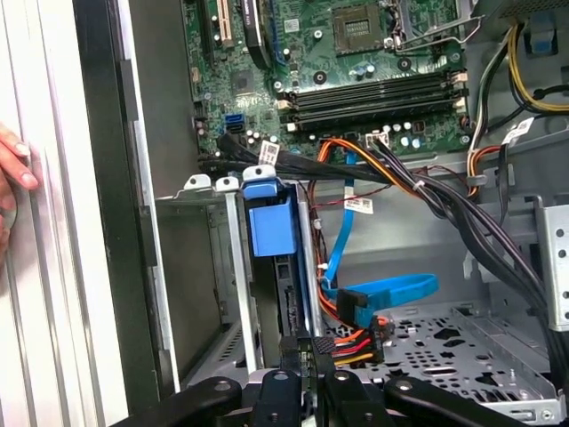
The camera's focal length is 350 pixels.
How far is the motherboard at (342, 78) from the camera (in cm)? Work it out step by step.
Real span ≈ 24.4 cm
Opposite edges: (190, 78), (467, 78)
Span in the image = 467 - 190 = 277 px
Depth = focal length · real span / span in the image = 350 · 24.4 / 277 = 30.8 cm
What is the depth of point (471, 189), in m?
0.292
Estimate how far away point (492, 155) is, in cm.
27.0
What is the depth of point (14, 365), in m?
0.385
